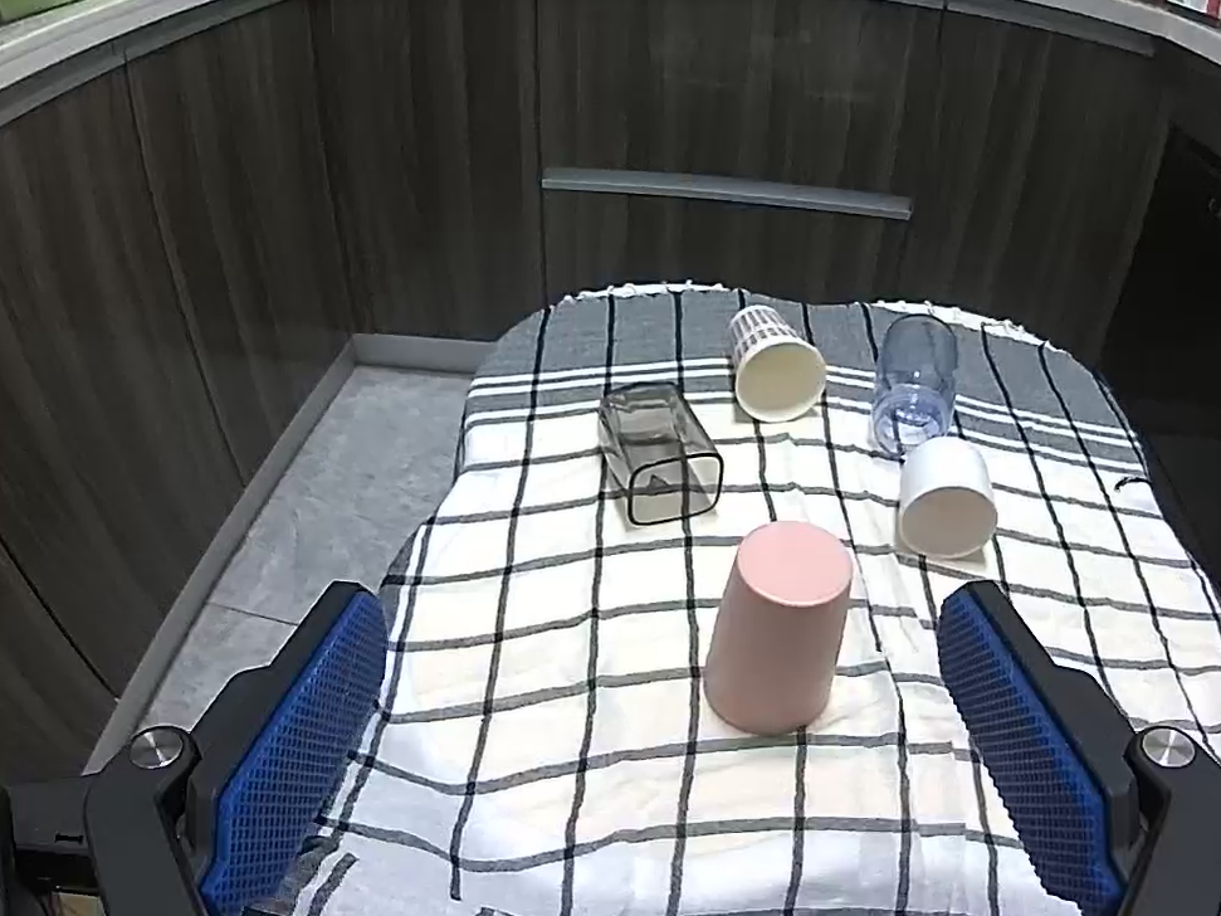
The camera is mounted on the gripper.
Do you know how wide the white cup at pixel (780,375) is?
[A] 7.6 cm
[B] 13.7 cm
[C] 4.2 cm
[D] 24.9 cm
[A]
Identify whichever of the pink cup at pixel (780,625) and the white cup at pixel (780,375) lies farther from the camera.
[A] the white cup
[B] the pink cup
[A]
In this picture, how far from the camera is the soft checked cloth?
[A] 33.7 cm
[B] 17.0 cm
[A]
